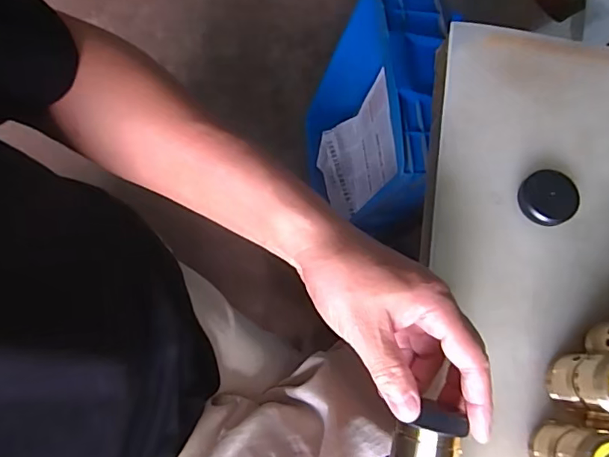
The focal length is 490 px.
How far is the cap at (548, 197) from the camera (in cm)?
39.3
